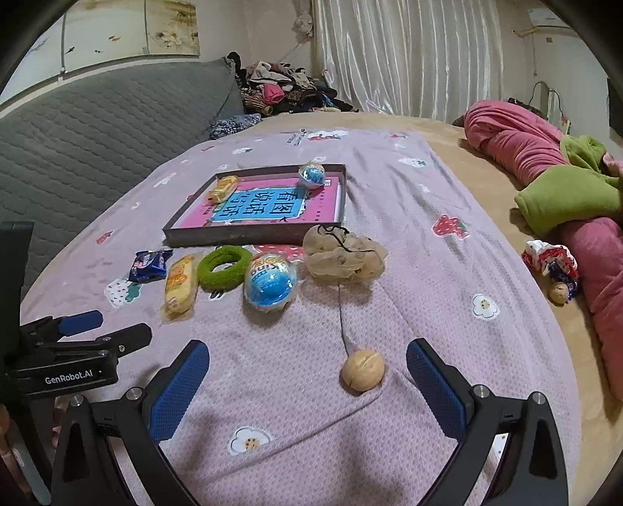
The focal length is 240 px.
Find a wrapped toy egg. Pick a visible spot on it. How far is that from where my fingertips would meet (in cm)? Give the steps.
Where the fingertips would meet: at (311, 338), depth ≈ 12.9 cm
Wrapped toy egg: at (271, 286), depth ≈ 20.9 cm
Ahead = object depth - fingertip depth = 20.9 - 12.9 = 8.0 cm
Right of the fingertips ≈ -3.5 cm
Down from the fingertips ≈ -2.4 cm
Straight-line distance = √(ahead² + right² + down²) = √(8.0² + (-3.5)² + (-2.4)²) = 9.1 cm
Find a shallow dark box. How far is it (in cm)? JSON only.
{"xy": [241, 236], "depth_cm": 34.1}
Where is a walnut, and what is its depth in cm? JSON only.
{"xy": [362, 369], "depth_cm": 17.1}
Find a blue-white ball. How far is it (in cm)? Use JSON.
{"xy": [312, 174], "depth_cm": 40.3}
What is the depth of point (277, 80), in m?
1.478
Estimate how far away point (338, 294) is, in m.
0.245
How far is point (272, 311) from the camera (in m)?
0.235
